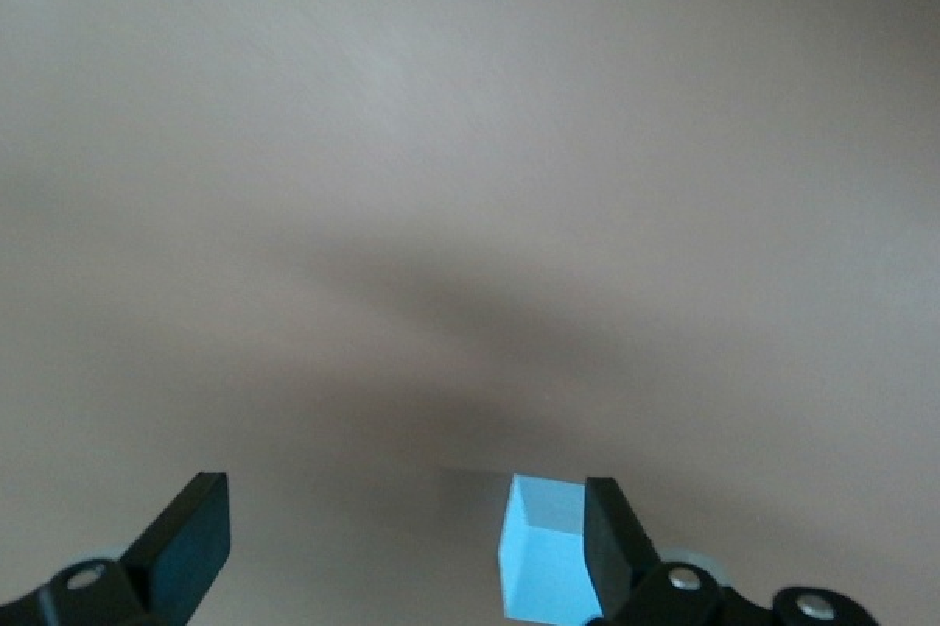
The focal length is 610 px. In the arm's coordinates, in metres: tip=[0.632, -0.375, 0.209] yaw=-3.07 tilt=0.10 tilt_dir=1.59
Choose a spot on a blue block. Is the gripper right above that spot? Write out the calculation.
Blue block: pixel (550, 570)
Going straight down, the gripper lands at: (431, 293)
Error right in the image ≈ 0.064 m
Error up in the image ≈ -0.139 m
Image right, in the arm's axes = (cos(yaw), sin(yaw)) = (cos(-3.07), sin(-3.07)) = (-0.997, -0.072)
Image up, in the arm's axes = (-sin(yaw), cos(yaw)) = (0.072, -0.997)
Move = error right × image right + error up × image up = 0.064 × (-0.997, -0.072) + (-0.139) × (0.072, -0.997) = (-0.074, 0.134) m
Goal = tip + move = (0.632, -0.375) + (-0.074, 0.134) = (0.558, -0.241) m
Distance to move = √((-0.074)² + 0.134²) = 0.153 m
Lined up (within 0.02 m)? 0.153 ≥ 0.02, so no
